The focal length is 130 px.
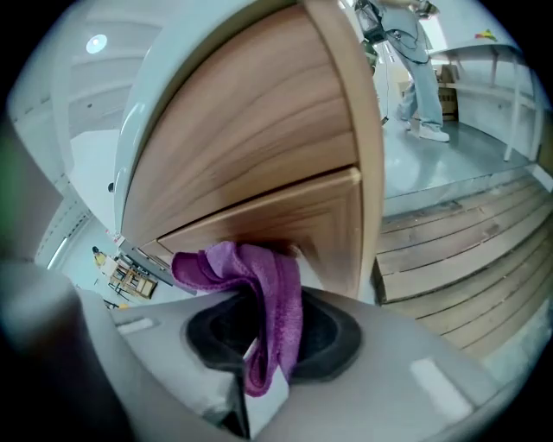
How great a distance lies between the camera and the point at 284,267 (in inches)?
3.83

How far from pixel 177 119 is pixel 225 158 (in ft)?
0.18

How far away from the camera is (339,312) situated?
0.205ft

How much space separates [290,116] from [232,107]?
0.130 ft

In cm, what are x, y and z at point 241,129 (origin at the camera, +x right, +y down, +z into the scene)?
(-2.1, -5.2, 6.5)

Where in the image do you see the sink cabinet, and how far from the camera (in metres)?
[259,147], 0.061 metres

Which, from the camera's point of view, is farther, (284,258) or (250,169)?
(284,258)

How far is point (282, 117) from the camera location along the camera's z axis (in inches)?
1.94

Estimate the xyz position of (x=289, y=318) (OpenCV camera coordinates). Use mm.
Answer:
(9, 68, 78)

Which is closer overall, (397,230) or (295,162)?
(295,162)

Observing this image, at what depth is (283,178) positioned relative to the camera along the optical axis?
71 mm

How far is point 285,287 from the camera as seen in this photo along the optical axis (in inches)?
3.46

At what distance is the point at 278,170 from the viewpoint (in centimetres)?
6.8

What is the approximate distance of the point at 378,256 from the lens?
42.2 cm

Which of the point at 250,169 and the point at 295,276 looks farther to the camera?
the point at 295,276

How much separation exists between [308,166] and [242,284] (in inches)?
3.51

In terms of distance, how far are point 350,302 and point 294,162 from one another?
0.305 ft

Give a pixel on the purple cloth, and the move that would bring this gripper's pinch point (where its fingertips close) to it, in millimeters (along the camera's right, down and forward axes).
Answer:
(263,293), offset (-3, -2, -23)

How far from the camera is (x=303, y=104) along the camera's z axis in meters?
0.04
